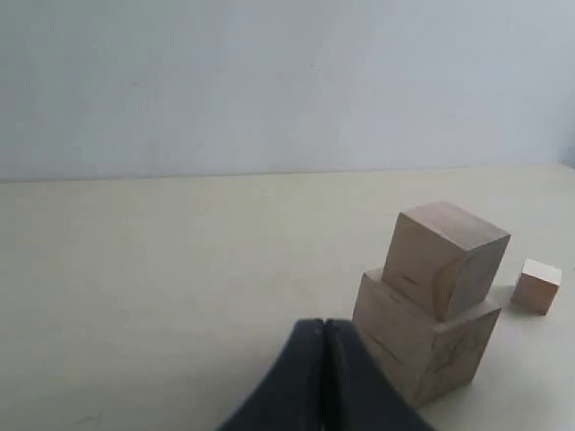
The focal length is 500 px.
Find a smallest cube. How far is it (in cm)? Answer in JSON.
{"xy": [539, 282], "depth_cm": 52.2}
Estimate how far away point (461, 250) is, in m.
0.34
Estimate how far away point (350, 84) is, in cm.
77.1
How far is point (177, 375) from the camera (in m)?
0.38
